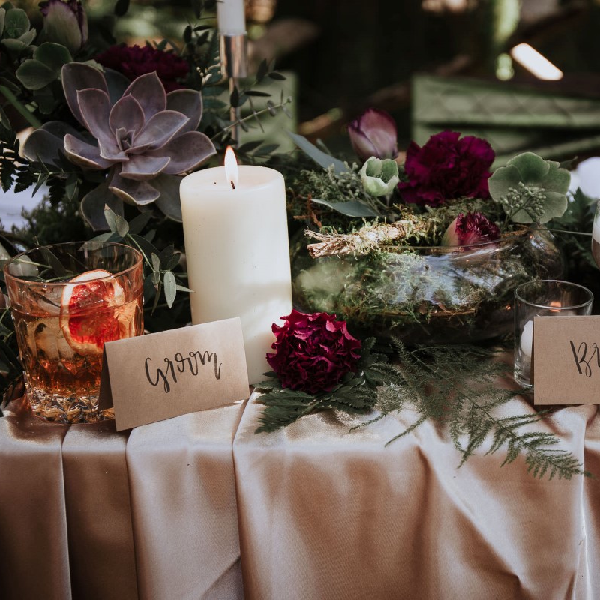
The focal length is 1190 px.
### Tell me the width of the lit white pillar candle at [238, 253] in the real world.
~6.5 centimeters

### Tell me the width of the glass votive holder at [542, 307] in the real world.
~5.0 centimeters

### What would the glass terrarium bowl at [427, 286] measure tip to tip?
~18.0 centimeters

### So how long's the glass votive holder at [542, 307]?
~7.3 centimeters

